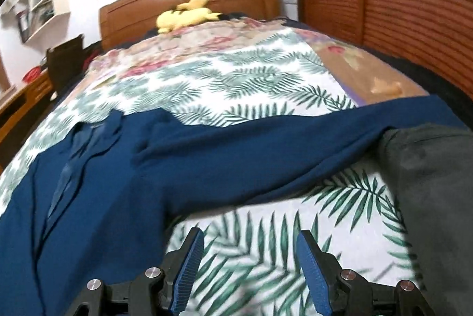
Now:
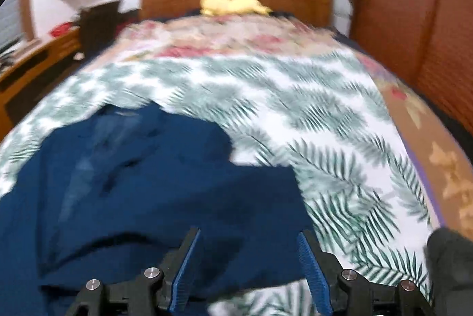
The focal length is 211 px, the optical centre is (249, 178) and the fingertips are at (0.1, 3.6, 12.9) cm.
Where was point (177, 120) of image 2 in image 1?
[133, 116]
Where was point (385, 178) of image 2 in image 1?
[321, 114]
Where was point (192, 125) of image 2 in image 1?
[144, 115]
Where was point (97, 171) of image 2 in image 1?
[73, 168]
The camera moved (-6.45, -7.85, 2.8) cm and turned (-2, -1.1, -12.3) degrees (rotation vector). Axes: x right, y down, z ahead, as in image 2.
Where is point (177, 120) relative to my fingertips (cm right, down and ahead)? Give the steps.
Same point in image 1: (133, 116)
Lens distortion: too large to triangulate
Depth ≈ 31.8 cm
Right of the camera ≈ -11.5 cm
Down from the camera ≈ -9.4 cm
Offset = (right, down, depth) - fingertips = (-11.5, -9.4, 31.8) - (0.1, 3.6, 12.9) = (-11.6, -13.0, 18.9) cm
Would the fingertips close on that exact spot? no
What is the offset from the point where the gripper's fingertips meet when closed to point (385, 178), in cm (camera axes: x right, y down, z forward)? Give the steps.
Same point in image 1: (321, 114)
Lens distortion: too large to triangulate
Depth ≈ 25.5 cm
Right of the camera ≈ 19.5 cm
Down from the camera ≈ 0.1 cm
Offset = (right, down, depth) - fingertips = (19.5, 0.1, 25.5) - (0.1, 3.6, 12.9) = (19.4, -3.5, 12.6) cm
Would the fingertips close on that exact spot? no
